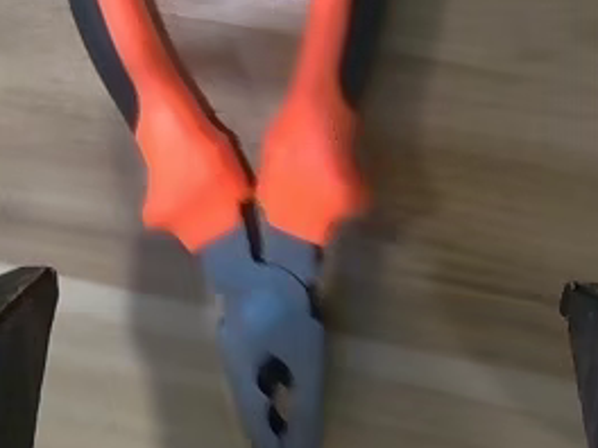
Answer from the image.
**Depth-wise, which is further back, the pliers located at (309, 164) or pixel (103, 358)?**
Pixel (103, 358).

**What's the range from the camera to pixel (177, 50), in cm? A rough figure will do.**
It's about 18cm away.

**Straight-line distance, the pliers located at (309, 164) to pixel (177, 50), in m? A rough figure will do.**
Just about 0.04m.

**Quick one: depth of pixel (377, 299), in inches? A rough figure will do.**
Around 7in.

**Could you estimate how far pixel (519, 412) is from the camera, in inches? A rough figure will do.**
I'd estimate 7in.

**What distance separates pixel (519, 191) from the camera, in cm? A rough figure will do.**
Around 17cm.

